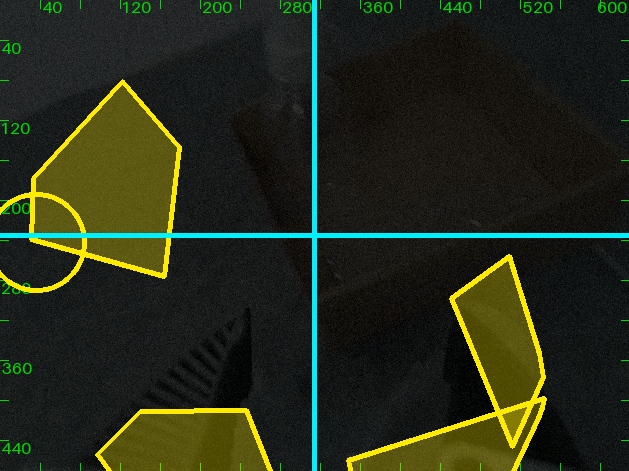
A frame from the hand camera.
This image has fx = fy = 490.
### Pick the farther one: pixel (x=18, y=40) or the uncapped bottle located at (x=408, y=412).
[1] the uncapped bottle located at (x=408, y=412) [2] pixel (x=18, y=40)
2

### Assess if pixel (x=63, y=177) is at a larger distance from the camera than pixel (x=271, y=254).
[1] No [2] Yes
2

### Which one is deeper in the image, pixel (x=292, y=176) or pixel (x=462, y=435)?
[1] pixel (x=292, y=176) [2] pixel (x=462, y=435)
1

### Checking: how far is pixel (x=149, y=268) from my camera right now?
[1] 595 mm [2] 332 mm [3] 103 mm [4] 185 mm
2

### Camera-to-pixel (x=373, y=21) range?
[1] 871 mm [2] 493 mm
2

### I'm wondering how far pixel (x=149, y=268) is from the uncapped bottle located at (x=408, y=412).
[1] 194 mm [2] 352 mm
1

